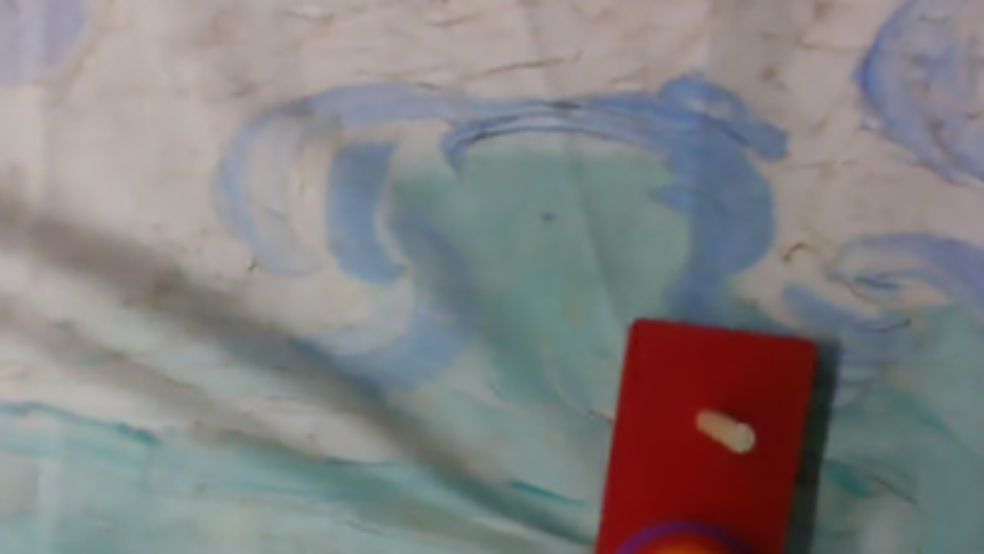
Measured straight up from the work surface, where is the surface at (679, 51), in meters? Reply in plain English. Its height is 0.000 metres.
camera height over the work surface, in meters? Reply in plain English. It's 0.388 metres up.
